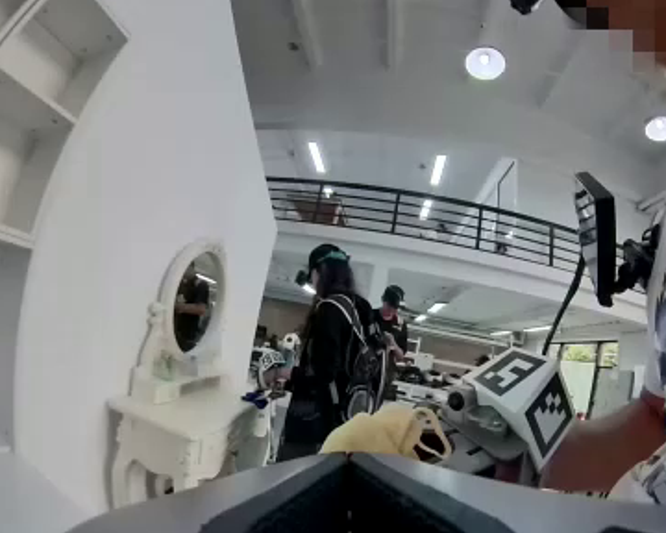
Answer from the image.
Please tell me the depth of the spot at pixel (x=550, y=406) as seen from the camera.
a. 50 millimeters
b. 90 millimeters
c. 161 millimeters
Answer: c
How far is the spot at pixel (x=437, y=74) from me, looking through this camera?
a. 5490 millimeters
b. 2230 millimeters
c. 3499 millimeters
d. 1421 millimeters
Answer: c
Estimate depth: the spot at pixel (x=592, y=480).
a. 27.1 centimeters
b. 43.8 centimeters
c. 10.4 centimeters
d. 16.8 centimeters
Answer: d
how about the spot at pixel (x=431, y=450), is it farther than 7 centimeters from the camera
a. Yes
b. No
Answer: a
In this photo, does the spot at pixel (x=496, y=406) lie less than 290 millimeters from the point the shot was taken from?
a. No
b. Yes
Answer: b
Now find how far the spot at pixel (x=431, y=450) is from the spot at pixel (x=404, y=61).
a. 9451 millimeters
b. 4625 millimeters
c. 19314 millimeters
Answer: b
